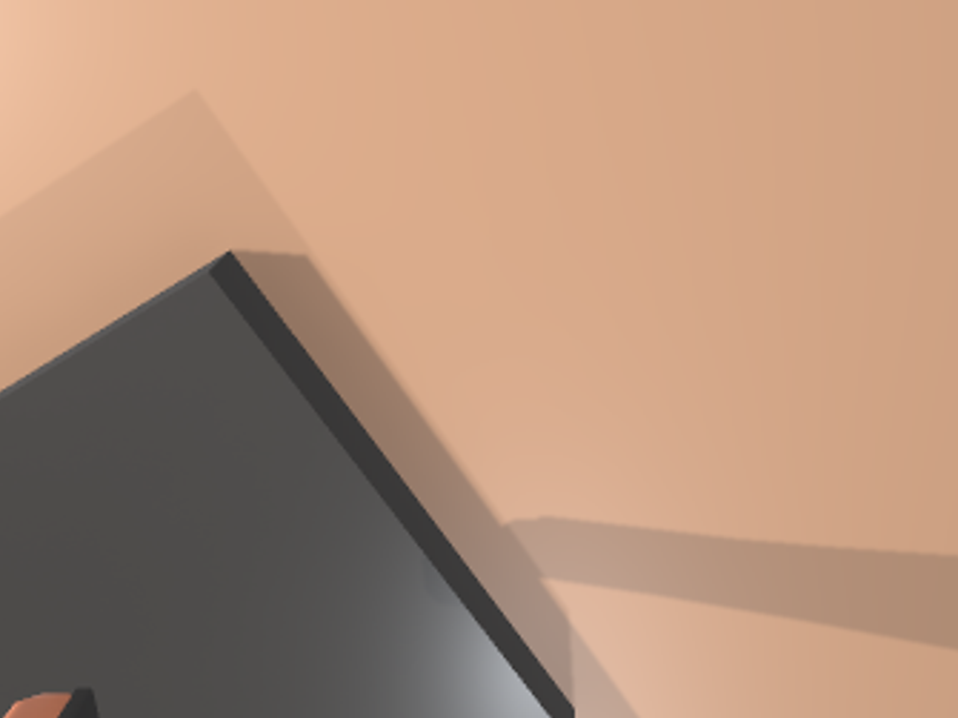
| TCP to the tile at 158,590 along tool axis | 0.031 m |
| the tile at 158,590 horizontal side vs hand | Left |
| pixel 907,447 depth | 0.127 m |
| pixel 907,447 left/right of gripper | Right |
